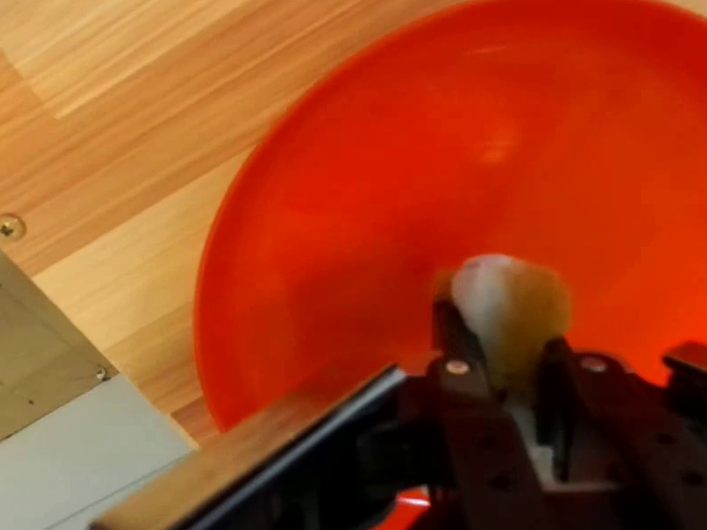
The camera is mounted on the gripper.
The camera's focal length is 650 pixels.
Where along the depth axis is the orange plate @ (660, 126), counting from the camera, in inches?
6.8 inches.
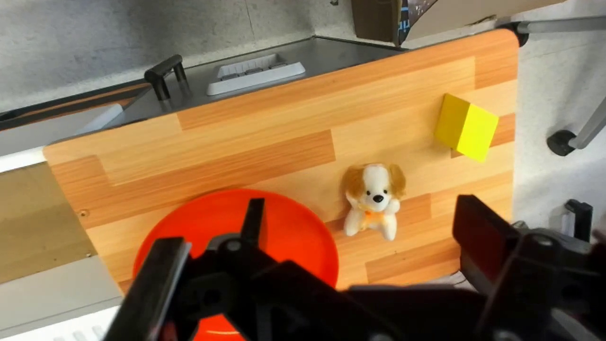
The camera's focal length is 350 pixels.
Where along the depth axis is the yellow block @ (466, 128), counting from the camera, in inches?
10.9 inches.
